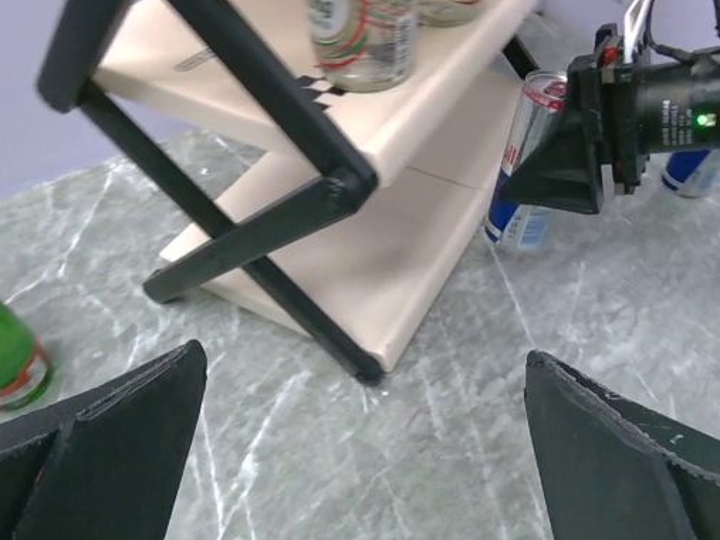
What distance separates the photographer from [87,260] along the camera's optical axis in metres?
0.57

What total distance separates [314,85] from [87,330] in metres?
0.32

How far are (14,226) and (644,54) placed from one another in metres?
0.62

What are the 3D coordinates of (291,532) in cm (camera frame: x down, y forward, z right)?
(18.7, 39.0, -4.9)

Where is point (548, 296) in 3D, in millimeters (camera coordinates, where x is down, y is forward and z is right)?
(25, 520, 180)

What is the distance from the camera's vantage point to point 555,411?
0.12 meters

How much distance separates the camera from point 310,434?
0.44m

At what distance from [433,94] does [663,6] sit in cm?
59.9

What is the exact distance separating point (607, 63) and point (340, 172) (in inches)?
7.22

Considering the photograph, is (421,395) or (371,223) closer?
(421,395)

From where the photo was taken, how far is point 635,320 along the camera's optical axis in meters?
0.50

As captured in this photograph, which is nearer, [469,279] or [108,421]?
[108,421]

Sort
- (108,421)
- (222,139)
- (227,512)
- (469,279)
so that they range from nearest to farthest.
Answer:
1. (108,421)
2. (227,512)
3. (469,279)
4. (222,139)

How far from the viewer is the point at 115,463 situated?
0.10 metres

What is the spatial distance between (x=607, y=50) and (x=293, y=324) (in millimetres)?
318

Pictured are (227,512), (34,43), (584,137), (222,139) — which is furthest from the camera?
(222,139)

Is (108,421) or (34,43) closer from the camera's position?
(108,421)

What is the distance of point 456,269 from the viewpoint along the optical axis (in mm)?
546

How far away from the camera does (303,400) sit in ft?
1.51

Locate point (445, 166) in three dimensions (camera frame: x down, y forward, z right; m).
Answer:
(-0.112, 0.611, 0.094)

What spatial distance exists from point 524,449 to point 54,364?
16.00 inches

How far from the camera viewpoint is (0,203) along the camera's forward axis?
0.64m

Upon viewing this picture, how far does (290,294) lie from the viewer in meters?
0.42
